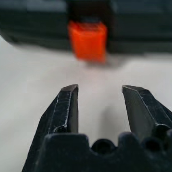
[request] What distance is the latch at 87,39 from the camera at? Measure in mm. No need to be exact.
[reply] 138 mm
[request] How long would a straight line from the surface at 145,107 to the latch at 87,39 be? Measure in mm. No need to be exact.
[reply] 87 mm
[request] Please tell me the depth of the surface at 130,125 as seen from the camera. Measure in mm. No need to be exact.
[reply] 100 mm
